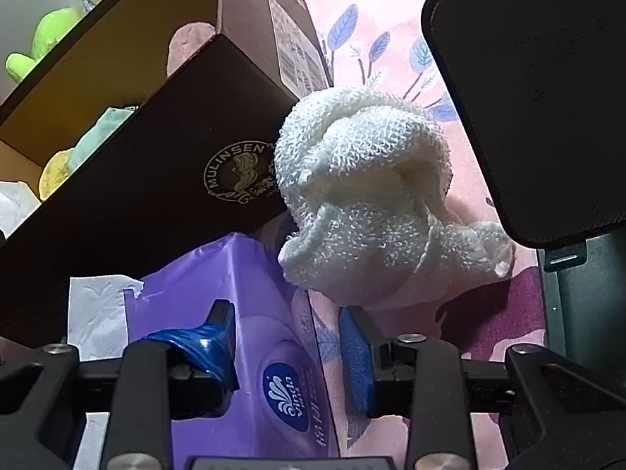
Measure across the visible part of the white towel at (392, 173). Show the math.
Physical span ≈ 8.3 cm
Edge pixels: (388, 95), (399, 308)
Span in pixels = √((399 - 388)² + (308 - 95)²) = 213 px
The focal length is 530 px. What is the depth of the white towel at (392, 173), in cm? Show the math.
Distance from the camera = focal length · physical span / span in pixels = 530 · 8.3 / 213 = 20.7 cm
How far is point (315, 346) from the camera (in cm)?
23.8
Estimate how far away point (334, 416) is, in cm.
22.2
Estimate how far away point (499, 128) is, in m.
0.142
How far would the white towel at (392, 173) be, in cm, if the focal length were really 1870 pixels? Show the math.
Distance from the camera = focal length · physical span / span in pixels = 1870 · 8.3 / 213 = 72.9 cm
